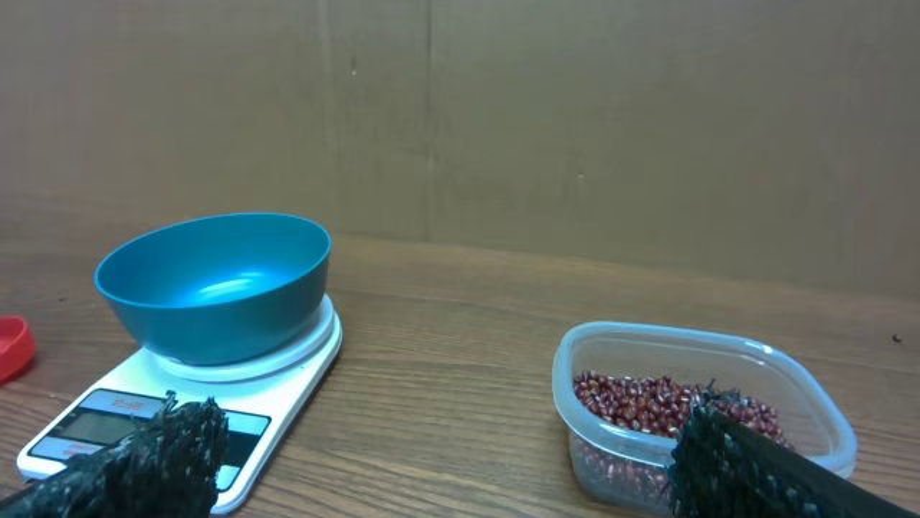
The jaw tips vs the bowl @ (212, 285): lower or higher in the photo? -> In the photo, the jaw tips appear lower than the bowl @ (212, 285).
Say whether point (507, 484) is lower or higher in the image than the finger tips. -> Point (507, 484) is lower in the image.
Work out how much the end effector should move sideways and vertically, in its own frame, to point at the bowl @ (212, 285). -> You'd move 225 millimeters left and 129 millimeters down.
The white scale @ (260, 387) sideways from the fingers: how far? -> About 144 millimeters left.
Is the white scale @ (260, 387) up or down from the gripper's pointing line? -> Move down.
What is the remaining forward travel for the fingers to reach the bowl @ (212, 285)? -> About 302 millimeters.
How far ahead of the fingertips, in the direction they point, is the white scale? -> About 197 millimeters.
